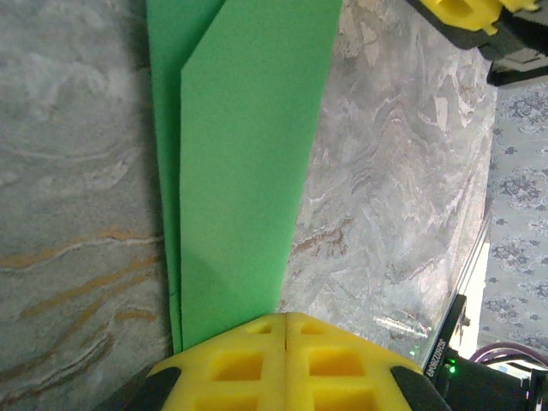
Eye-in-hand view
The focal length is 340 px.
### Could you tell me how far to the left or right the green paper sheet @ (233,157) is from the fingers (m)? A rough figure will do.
It's 0.01 m left.

